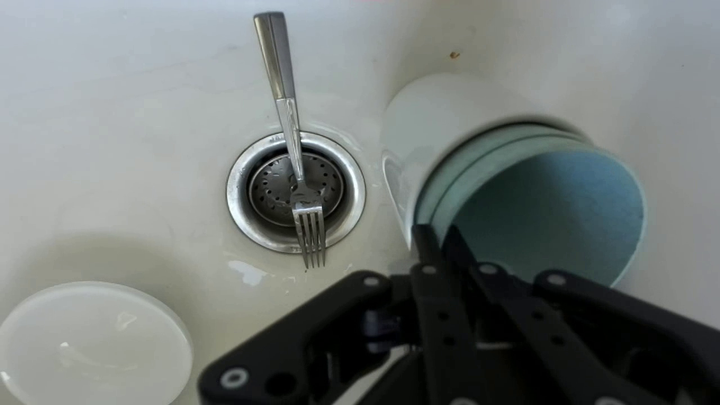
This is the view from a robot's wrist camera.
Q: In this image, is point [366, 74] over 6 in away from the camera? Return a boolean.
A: True
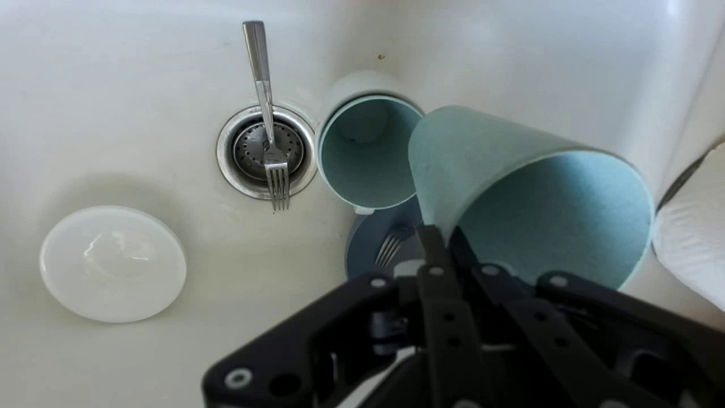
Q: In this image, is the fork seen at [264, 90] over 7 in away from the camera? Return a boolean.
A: True
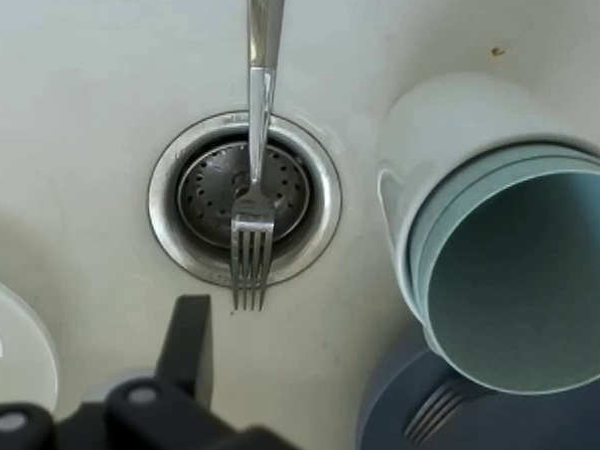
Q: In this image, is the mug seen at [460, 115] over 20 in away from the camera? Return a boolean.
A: False
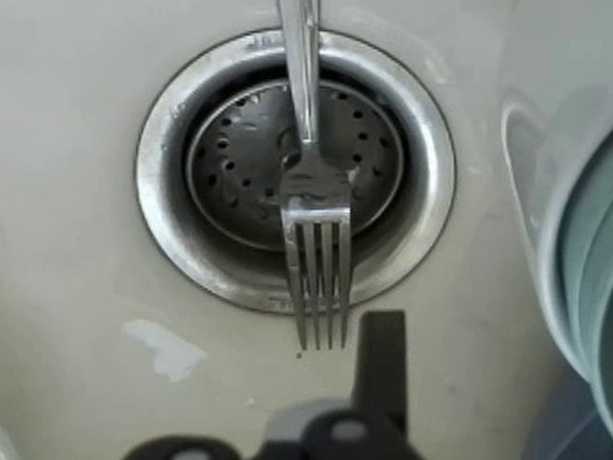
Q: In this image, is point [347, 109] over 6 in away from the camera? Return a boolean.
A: True
